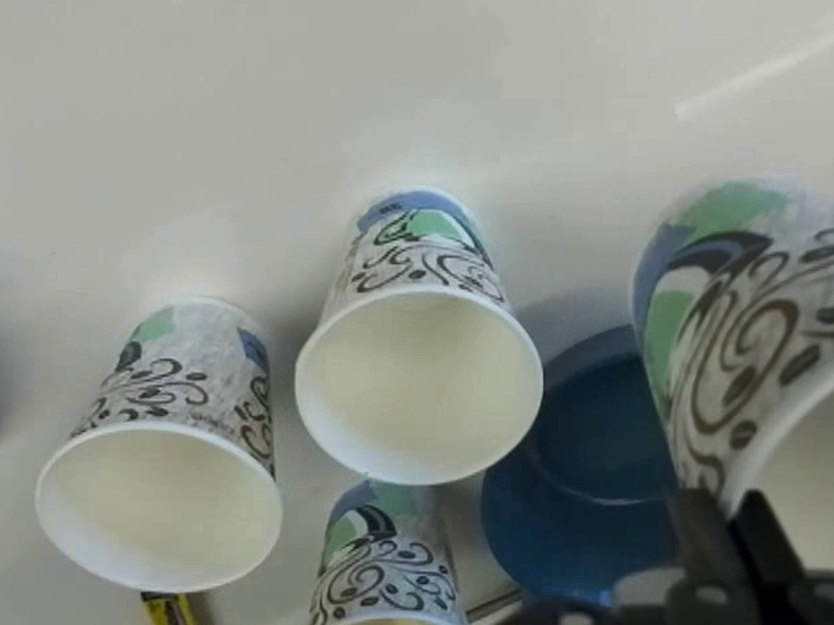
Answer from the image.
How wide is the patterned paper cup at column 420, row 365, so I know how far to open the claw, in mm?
Approximately 84 mm.
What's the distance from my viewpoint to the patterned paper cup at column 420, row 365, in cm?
Approximately 40.8 cm.
